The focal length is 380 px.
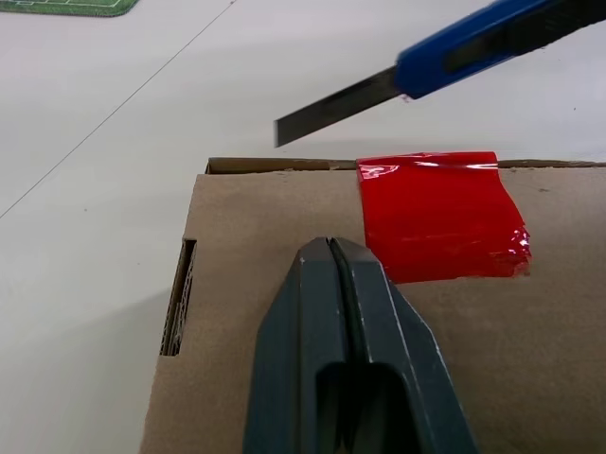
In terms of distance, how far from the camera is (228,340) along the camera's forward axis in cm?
8.8

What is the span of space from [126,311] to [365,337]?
0.458 feet

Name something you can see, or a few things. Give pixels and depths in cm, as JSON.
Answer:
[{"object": "red tape", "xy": [440, 217], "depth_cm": 11.0}]

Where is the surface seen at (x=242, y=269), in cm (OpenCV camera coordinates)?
(-1.6, 1.1, 10.2)

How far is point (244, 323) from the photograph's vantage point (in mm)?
91

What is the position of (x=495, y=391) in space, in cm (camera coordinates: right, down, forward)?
(4.2, 3.5, 8.0)

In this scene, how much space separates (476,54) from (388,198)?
45 millimetres

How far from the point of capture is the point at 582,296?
0.09 m

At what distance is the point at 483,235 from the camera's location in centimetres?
10.4

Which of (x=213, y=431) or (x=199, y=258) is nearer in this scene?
(x=213, y=431)

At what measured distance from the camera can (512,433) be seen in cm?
7.4

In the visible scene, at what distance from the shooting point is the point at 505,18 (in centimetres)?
9.1

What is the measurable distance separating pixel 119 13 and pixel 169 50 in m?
0.11

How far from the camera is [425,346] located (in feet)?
0.20

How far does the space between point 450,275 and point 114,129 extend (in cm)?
24.4

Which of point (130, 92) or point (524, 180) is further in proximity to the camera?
point (130, 92)

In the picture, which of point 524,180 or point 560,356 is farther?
point 524,180

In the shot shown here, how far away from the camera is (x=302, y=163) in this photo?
0.423 feet
